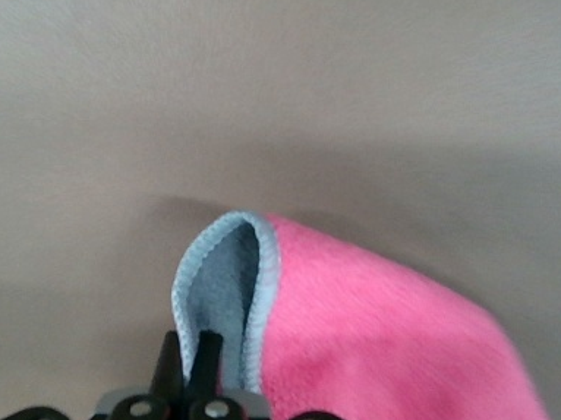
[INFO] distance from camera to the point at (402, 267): 19.4 centimeters
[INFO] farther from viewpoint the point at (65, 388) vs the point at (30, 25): the point at (65, 388)
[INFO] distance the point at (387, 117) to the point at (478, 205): 4.5 centimeters
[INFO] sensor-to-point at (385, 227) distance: 20.4 centimeters
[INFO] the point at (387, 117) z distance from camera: 19.5 centimeters
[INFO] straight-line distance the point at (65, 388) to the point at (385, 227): 13.0 centimeters
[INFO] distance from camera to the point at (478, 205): 20.4 centimeters
